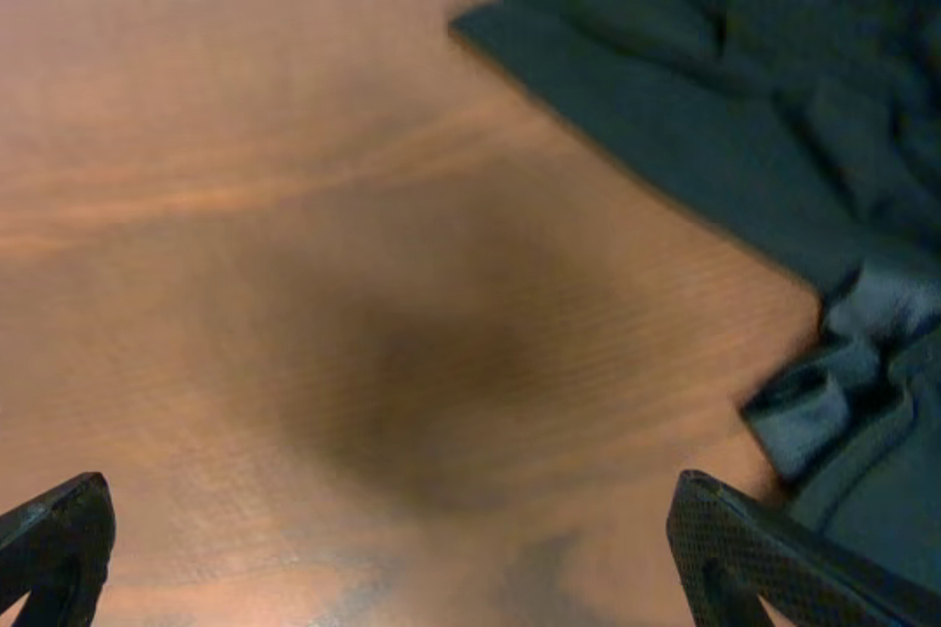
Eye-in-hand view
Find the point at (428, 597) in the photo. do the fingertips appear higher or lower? higher
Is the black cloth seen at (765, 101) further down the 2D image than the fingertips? no
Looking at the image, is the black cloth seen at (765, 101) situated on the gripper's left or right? right
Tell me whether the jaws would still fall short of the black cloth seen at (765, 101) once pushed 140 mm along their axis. yes
